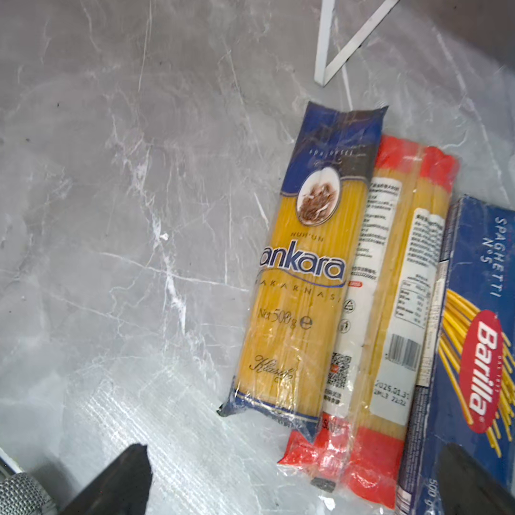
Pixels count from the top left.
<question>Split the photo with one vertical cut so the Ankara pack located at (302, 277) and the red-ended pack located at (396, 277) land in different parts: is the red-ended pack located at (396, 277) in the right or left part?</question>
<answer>right</answer>
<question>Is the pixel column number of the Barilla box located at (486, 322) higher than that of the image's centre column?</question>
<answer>yes</answer>
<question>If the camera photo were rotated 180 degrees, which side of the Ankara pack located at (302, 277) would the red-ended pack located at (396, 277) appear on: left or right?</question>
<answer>left</answer>
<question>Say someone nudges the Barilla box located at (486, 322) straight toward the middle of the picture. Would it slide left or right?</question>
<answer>left</answer>
